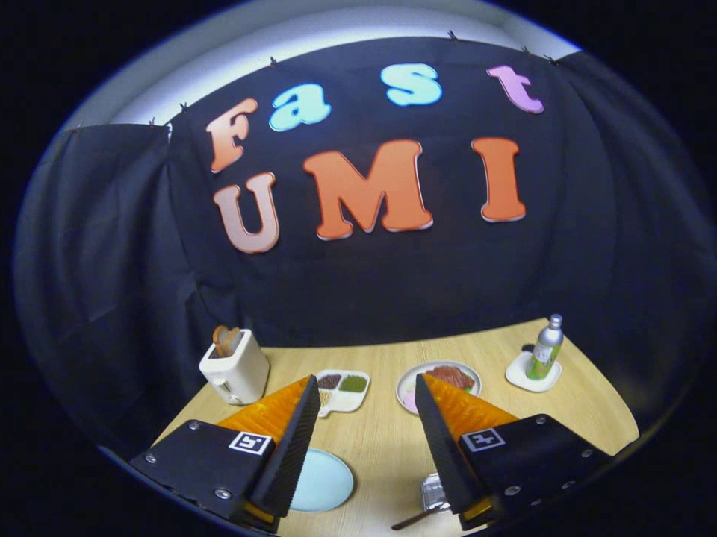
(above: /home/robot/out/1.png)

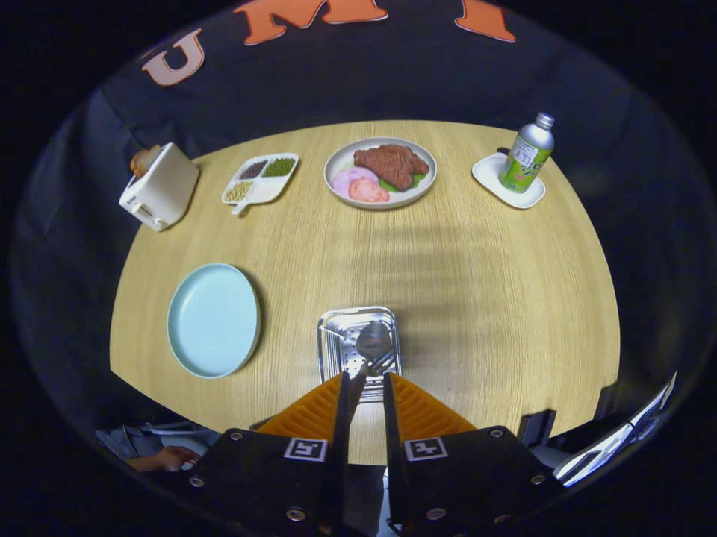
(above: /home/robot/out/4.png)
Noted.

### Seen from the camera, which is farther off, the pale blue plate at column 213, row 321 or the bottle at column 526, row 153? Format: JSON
{"value": "pale blue plate"}

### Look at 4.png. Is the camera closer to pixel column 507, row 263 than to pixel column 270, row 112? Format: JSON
{"value": true}

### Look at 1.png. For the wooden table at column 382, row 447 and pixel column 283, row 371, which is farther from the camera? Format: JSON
{"value": "pixel column 283, row 371"}

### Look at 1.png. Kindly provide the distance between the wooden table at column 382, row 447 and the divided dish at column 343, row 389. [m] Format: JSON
{"value_m": 0.218}

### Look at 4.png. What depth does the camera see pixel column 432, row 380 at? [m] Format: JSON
{"value_m": 0.264}

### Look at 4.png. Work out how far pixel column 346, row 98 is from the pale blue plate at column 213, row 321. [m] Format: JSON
{"value_m": 0.646}

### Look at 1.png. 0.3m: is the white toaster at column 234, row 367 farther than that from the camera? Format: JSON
{"value": true}

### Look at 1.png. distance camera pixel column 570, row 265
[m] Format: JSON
{"value_m": 0.611}

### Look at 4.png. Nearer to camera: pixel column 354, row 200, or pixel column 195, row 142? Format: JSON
{"value": "pixel column 354, row 200"}

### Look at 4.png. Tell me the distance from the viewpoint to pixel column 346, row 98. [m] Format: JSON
{"value_m": 0.482}

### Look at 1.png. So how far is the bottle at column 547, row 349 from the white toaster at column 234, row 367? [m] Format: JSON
{"value_m": 0.708}

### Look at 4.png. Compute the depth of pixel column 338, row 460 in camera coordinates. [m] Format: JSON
{"value_m": 0.061}

